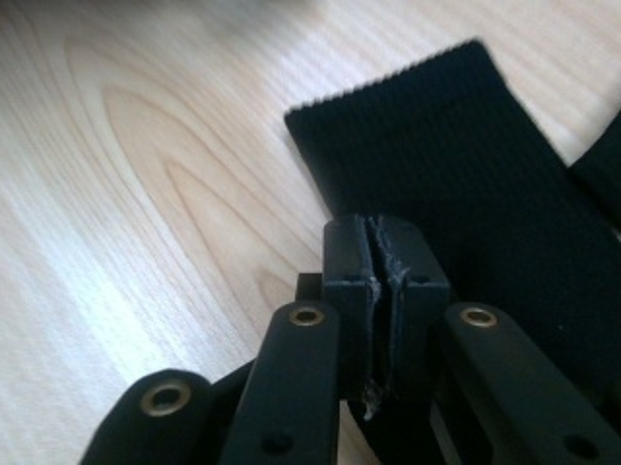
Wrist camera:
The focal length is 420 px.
distance point (x=530, y=24) to point (x=392, y=33) (inches): 2.1
point (x=418, y=256)-to-point (x=530, y=24) depth gap (inches): 2.8
depth of point (x=167, y=169) (inches): 5.5
straight-line distance point (x=167, y=169) to point (x=418, y=256) (inches): 3.6
